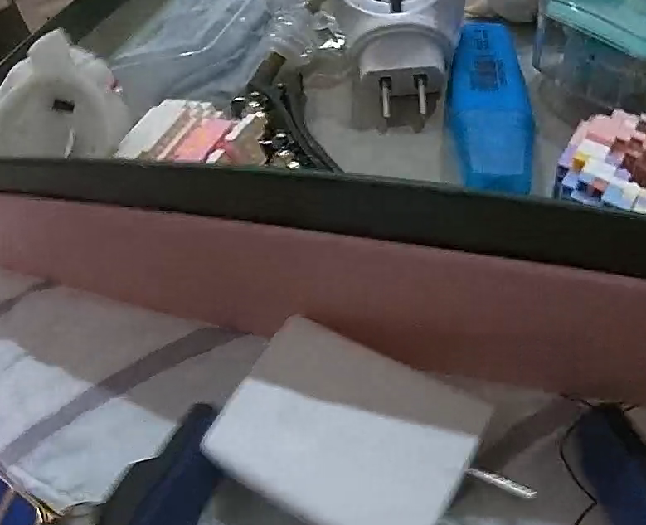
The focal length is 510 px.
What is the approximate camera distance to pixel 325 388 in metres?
0.101

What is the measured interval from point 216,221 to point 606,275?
0.071 m

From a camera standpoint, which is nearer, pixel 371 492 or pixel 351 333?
pixel 371 492

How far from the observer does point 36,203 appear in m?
0.122

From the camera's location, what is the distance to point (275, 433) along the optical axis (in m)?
0.096

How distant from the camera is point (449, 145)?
6.26 inches

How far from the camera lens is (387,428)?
9.3cm

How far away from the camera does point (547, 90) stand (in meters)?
0.159

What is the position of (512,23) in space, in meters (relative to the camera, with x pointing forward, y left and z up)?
(0.202, -0.082, 0.109)

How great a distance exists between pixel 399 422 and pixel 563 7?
5.69 inches

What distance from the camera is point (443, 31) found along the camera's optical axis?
0.158m

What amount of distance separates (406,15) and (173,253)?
0.353 ft

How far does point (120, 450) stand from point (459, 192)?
0.107m

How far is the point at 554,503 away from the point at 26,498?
0.136 metres

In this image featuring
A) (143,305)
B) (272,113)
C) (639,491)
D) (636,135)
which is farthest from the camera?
(272,113)

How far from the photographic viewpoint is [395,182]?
77 mm

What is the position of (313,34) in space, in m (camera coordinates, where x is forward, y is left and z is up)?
(0.210, 0.007, 0.100)

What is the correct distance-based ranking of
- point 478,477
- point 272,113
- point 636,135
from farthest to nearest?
point 272,113, point 636,135, point 478,477

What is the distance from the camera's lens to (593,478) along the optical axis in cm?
9.0

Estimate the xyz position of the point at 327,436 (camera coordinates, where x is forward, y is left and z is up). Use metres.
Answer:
(0.093, 0.000, -0.033)

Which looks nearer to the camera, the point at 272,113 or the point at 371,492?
the point at 371,492

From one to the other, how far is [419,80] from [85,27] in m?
0.169

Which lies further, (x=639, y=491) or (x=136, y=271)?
(x=136, y=271)
